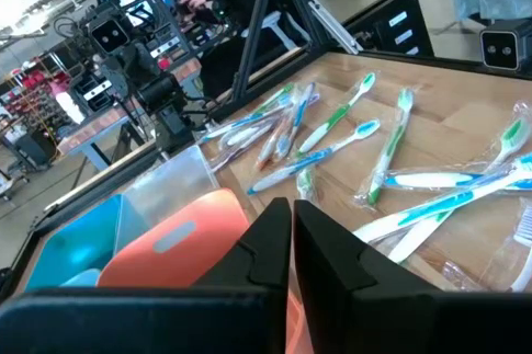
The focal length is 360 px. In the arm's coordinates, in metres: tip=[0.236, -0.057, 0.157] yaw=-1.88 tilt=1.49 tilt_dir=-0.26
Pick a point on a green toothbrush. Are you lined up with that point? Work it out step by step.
Green toothbrush: pixel (405, 103)
Going straight down, the gripper lands: below the image
Offset right in the image: about 0.117 m
Offset up in the image: about 0.336 m
Image right, in the arm's axes = (cos(yaw), sin(yaw)) = (cos(-1.88), sin(-1.88)) = (-0.304, -0.953)
Image up, in the arm's axes = (-sin(yaw), cos(yaw)) = (0.953, -0.304)
Move = offset right * image right + offset up * image up = 0.117 * (-0.304, -0.953) + 0.336 * (0.953, -0.304) = (0.285, -0.214) m
Goal = tip + move = (0.236, -0.057) + (0.285, -0.214) = (0.521, -0.271) m
Length of the move = sqrt(0.285^2 + (-0.214)^2) = 0.356 m
Lined up (within 0.02 m)? 0.356 >= 0.02, so no
